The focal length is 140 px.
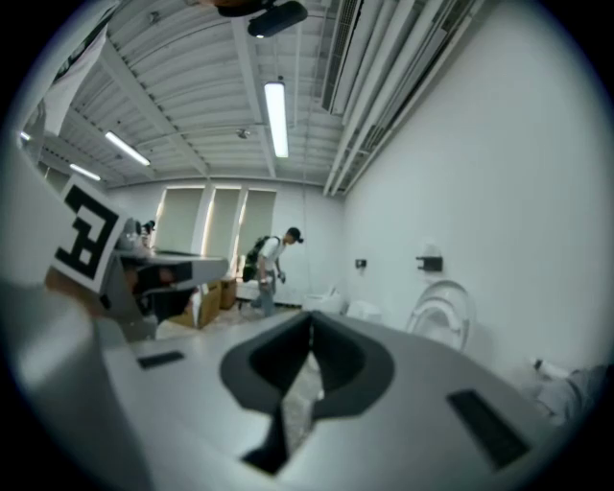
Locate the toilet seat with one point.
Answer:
(442,312)

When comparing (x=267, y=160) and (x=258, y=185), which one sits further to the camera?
(x=258, y=185)

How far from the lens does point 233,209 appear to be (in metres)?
2.987

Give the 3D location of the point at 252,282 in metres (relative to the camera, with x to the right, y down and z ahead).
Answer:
(-1.186, 0.837, 2.717)

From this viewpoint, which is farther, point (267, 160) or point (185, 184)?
point (185, 184)

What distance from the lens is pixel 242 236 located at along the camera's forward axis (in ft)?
9.534

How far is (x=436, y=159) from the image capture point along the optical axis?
0.791 meters

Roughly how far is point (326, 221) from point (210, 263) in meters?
3.011

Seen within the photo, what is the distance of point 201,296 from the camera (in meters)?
1.392

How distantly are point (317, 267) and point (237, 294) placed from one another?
1738 mm

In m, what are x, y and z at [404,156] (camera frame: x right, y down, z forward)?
(0.921, -0.838, 1.176)

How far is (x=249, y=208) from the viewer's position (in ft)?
9.866

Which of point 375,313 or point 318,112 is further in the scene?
point 318,112

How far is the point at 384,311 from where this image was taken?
1288 mm

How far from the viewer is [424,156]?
35.68 inches

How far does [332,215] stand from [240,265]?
7.352ft

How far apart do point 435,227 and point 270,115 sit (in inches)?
76.27

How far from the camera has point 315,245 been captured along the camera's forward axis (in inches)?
117.66
